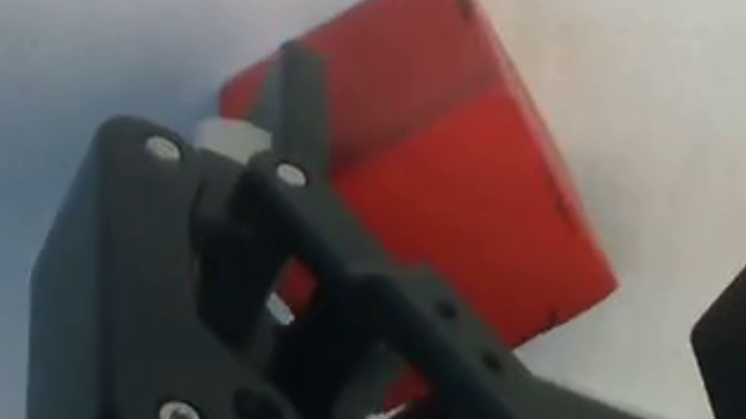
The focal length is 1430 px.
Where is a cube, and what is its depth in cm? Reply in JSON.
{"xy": [464, 177], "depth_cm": 22.5}
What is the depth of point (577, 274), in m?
0.240
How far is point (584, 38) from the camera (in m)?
0.270
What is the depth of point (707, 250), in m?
0.305
